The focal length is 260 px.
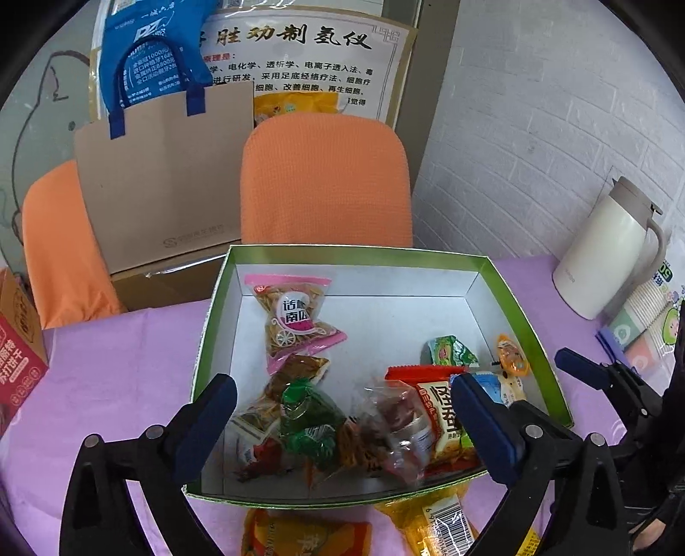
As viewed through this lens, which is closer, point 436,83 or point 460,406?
point 460,406

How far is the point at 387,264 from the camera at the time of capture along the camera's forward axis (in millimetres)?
266

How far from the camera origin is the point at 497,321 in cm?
25.4

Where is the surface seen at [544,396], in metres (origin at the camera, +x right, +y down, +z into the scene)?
(0.181, 0.087, 0.175)

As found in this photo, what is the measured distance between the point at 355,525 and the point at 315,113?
60.0cm

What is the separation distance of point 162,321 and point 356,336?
0.693 ft

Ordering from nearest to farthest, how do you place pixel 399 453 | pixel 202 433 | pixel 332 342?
pixel 202 433
pixel 399 453
pixel 332 342

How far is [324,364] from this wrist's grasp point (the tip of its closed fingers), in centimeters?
7.7

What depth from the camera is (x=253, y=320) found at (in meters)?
0.256

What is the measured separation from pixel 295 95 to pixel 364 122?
1.006 feet

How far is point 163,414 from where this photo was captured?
17.4 cm

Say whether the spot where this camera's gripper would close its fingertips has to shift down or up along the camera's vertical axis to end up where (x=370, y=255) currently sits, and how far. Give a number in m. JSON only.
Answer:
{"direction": "up", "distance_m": 0.079}

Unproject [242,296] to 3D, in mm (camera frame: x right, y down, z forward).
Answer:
(-111, -5, 274)

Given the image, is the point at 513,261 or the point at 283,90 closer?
the point at 513,261

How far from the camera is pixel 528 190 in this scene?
0.482 m

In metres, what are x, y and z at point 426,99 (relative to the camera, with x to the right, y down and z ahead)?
(0.276, -0.671, 0.659)

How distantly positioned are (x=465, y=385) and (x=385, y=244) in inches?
19.92

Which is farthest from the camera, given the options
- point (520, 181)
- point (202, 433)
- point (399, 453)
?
point (520, 181)

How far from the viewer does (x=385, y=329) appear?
0.892 ft

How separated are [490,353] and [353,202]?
15.17 inches

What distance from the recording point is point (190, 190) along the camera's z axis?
18.16 inches

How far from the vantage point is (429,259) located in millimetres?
266

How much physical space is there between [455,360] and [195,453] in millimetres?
211

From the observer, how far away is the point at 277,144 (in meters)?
0.407

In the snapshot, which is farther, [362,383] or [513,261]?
[513,261]

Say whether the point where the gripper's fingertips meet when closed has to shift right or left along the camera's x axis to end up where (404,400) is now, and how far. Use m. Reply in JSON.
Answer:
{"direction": "right", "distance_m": 0.039}

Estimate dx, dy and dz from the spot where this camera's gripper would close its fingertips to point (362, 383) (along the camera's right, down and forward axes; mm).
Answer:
(17, 39, 96)
